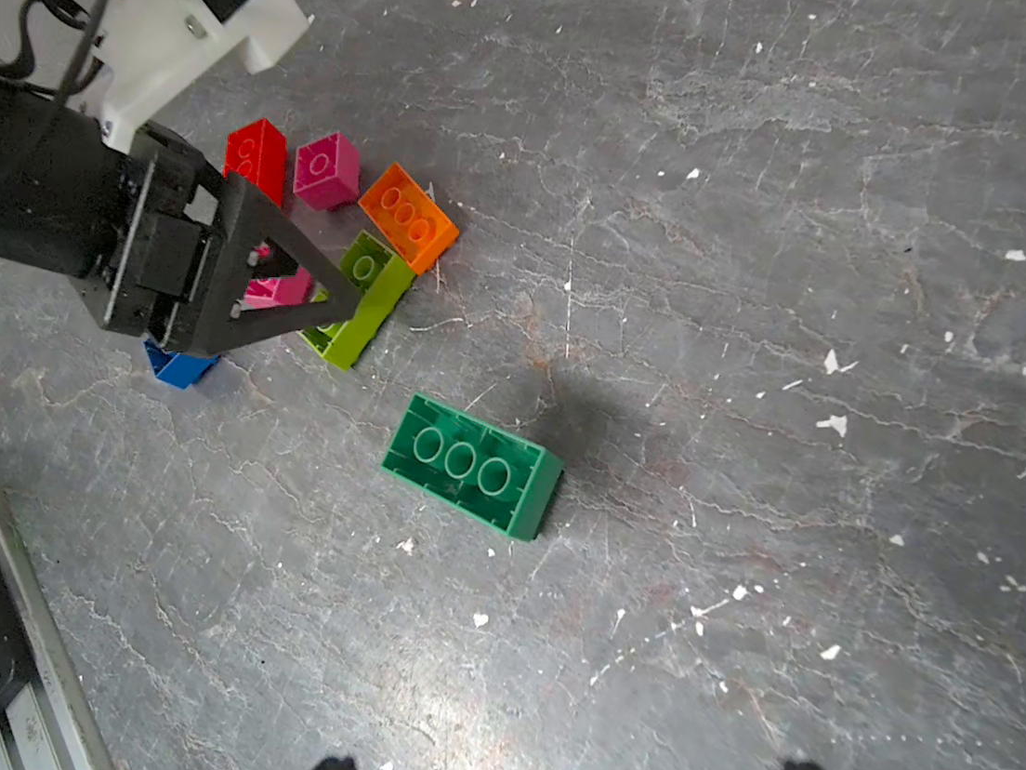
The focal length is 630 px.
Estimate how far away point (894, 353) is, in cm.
24.7
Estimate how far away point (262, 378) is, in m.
0.37
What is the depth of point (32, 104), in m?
0.21
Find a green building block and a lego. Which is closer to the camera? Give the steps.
Green building block: at (474, 466), depth ≈ 24.7 cm
Lego: at (325, 179), depth ≈ 36.3 cm
Comparison: 24.7 < 36.3
Closer: green building block
